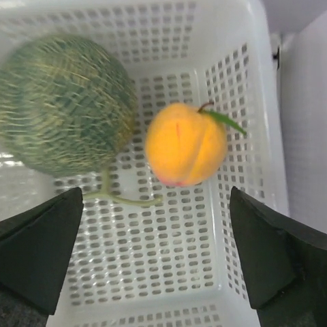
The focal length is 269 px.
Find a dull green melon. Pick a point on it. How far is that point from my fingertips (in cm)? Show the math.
Where the fingertips would meet: at (154, 195), depth ≈ 14.9 cm
Dull green melon: at (62, 105), depth ≈ 18.5 cm
Forward = object depth − fingertip depth = 18.5 − 14.9 = 3.6 cm
Right of the fingertips ≈ -6.5 cm
Down from the fingertips ≈ -5.7 cm
Distance = √(forward² + right² + down²) = √(3.6² + (-6.5)² + (-5.7)²) = 9.4 cm
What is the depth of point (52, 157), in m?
0.200
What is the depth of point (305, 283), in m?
0.069
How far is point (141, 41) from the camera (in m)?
0.254
